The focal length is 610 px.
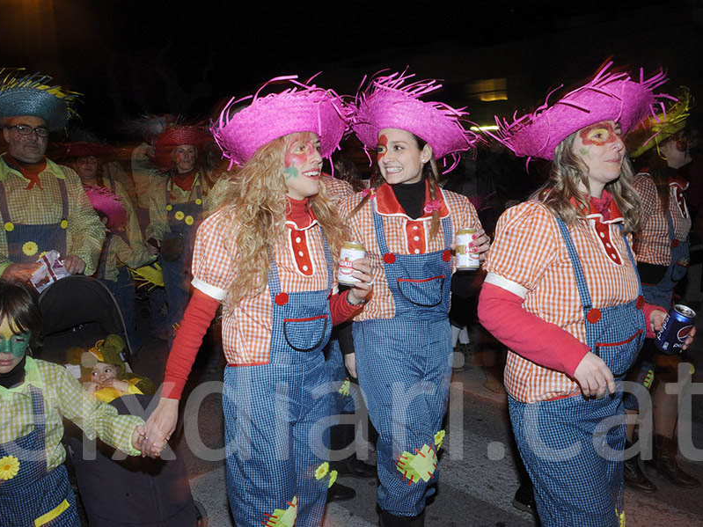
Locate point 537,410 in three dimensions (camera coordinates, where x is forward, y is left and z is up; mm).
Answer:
(2389, -727, -575)

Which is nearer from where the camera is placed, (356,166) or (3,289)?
(3,289)

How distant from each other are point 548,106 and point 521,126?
15 centimetres

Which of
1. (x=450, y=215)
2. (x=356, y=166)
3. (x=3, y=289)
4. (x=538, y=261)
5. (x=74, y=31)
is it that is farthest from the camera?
(x=74, y=31)

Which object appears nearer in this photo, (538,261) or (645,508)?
(538,261)

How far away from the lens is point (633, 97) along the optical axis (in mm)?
2584

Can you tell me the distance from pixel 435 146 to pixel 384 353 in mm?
1263

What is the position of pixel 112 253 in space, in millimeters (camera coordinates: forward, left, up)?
(6615, 2584, 105)

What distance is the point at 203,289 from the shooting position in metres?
2.50

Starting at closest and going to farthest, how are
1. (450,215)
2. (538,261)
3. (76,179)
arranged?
(538,261)
(450,215)
(76,179)

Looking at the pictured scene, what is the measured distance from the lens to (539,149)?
271cm

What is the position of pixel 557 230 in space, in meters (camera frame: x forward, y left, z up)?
(2.33, -0.79, 0.13)

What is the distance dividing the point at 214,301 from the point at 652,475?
350 cm

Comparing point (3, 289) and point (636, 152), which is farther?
point (636, 152)

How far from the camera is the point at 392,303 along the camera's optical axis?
10.9 ft

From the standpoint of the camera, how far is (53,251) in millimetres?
3896

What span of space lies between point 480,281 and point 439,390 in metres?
0.65

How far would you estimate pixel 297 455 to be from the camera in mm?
2636

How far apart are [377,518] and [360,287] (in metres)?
1.98

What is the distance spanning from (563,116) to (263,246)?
1362 millimetres

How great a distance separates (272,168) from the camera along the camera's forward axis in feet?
9.04

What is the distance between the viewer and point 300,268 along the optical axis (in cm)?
266

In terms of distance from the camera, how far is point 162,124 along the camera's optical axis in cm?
720
